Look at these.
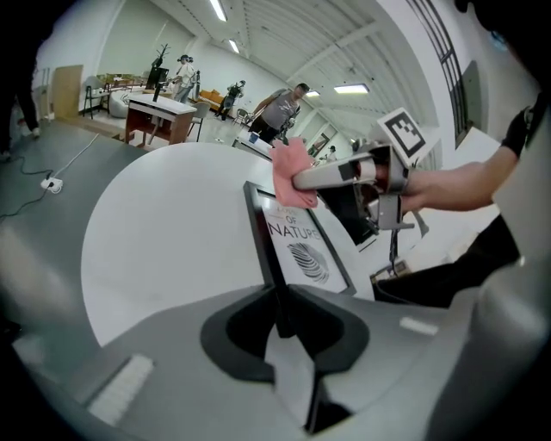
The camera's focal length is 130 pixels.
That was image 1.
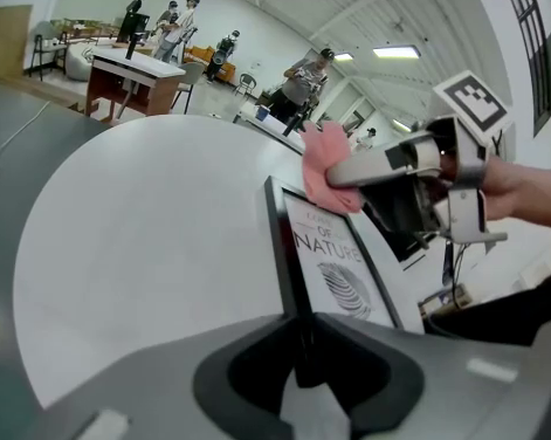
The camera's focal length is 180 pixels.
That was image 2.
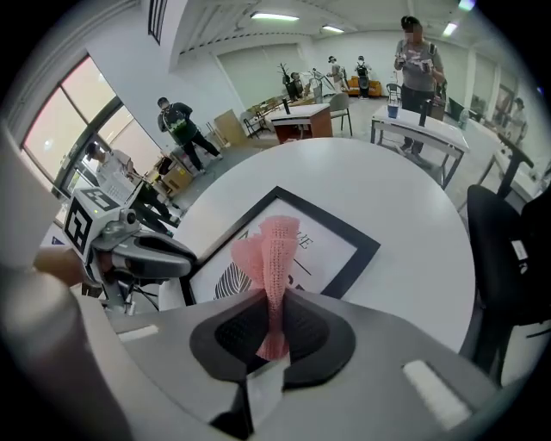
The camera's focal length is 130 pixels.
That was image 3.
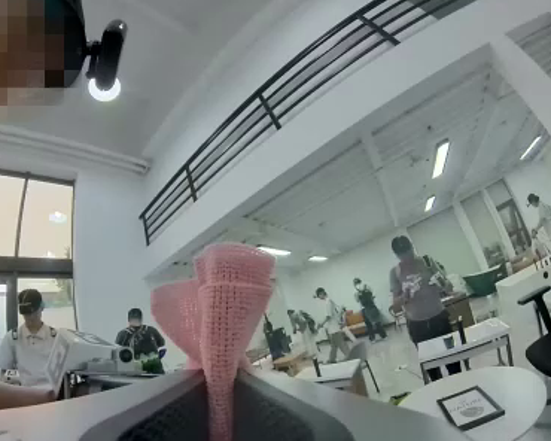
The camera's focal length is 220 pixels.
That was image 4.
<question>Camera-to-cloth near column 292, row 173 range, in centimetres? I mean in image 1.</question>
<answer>17.1 centimetres</answer>
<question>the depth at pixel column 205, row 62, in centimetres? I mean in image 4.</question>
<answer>330.3 centimetres</answer>
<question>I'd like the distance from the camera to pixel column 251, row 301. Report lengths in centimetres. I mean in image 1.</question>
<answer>7.4 centimetres</answer>
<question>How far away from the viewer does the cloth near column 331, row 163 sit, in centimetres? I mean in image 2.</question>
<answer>17.3 centimetres</answer>
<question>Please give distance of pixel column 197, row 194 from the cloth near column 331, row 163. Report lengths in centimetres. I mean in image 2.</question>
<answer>13.4 centimetres</answer>
